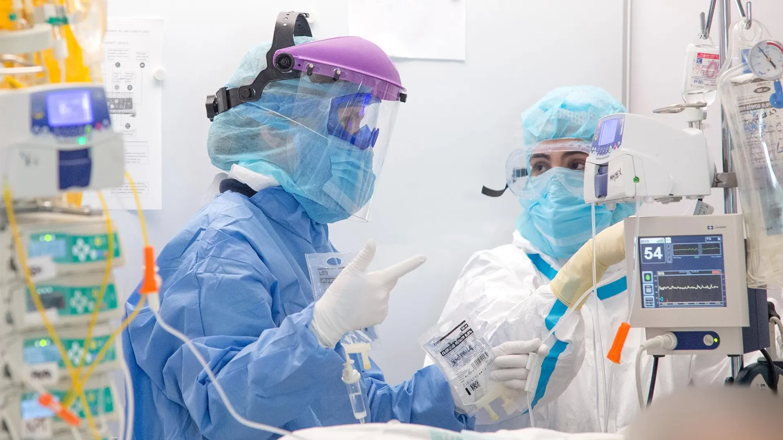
viewer distance to the white latex glove seen at column 357, row 297 (m)	1.41
farther item, point column 28, row 175 vs point column 310, row 78	point column 310, row 78
3D distance between the white latex glove seen at column 357, row 297 and point column 28, row 175 (m)	0.49
point column 200, row 297 depth (m)	1.47
distance camera to point column 312, row 100 (m)	1.62
Euclidean distance point column 310, row 78 to point column 312, row 100 (m)	0.03
